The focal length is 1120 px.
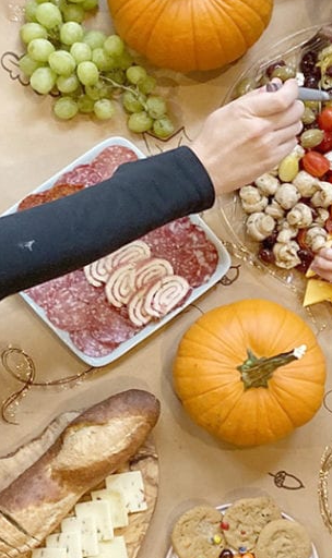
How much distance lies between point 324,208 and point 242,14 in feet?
1.21

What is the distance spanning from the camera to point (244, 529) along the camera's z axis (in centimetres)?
199

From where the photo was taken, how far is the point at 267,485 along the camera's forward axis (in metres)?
2.04

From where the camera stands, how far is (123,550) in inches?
77.6

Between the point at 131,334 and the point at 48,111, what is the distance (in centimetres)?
43

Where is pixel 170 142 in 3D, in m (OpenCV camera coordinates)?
(0.01, -0.25, 2.04)

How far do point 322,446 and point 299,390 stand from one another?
0.20 metres

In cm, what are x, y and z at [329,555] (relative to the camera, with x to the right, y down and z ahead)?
(29, 49, 203)

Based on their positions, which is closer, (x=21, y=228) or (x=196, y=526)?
(x=21, y=228)

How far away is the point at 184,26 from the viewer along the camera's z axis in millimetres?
1838

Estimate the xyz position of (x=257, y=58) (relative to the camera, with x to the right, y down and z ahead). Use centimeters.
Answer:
(17, -40, 202)

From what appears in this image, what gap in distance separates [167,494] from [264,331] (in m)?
0.37

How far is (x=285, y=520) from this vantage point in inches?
78.6

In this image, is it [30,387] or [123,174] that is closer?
[123,174]

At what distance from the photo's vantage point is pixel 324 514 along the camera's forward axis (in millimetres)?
2032

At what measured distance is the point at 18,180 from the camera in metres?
2.02

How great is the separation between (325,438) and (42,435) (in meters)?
0.50

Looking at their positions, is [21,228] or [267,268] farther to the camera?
[267,268]

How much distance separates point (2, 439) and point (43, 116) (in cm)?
58

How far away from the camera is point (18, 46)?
6.62ft

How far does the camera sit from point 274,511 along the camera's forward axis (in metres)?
2.00
